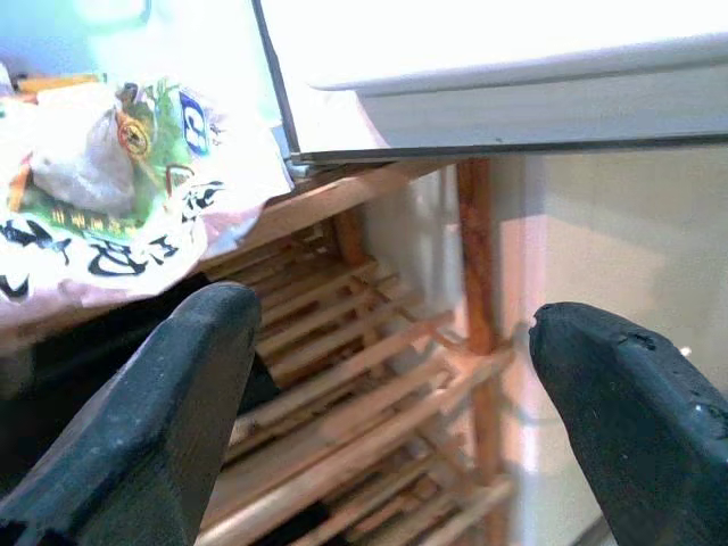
Judging by eye, the surface at [23, 253] is 16 cm from the camera.
The distance between the camera and the surface at [523, 127] comes out to 17 cm.
Comparing the surface at [43, 239] and the surface at [519, 278], the more distant object is the surface at [519, 278].
Looking through the camera, the surface at [47, 100] is about 20 cm away.
